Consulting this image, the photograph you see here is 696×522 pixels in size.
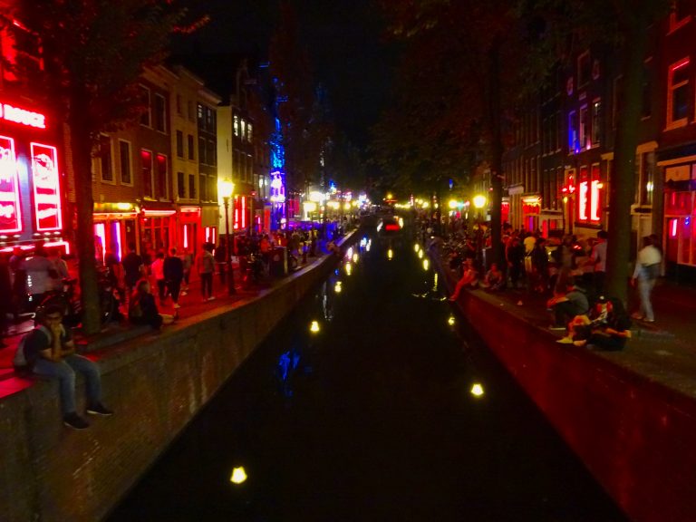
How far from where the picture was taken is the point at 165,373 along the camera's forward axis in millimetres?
9742

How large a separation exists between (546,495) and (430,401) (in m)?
4.20

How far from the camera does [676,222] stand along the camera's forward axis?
1788 centimetres

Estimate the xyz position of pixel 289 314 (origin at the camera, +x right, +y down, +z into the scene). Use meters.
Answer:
(-2.01, 1.83, 21.70)

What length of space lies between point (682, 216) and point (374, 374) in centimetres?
978

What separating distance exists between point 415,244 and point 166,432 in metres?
47.4

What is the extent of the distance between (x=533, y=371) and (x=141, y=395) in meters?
6.93

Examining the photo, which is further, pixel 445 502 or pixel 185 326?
pixel 185 326

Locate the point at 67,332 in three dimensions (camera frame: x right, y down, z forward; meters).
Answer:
(-3.14, 0.80, 7.05)

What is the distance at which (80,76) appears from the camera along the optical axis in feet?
30.7

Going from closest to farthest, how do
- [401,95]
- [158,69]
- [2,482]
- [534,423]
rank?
[2,482], [534,423], [158,69], [401,95]

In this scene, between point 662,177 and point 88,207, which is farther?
point 662,177

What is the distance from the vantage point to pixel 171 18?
10.2m

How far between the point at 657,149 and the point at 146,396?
16.5 metres

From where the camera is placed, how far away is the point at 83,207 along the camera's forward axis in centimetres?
983

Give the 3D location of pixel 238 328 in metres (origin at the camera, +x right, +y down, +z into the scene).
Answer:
(-2.52, 1.56, 14.56)

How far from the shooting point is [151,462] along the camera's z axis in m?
9.19

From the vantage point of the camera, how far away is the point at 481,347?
1664cm

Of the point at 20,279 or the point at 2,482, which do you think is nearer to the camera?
the point at 2,482

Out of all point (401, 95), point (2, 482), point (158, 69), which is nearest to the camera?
point (2, 482)

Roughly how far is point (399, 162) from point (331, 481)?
34.1 metres

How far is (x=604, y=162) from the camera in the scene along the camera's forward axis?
25.2m

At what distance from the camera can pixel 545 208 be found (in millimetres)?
35750
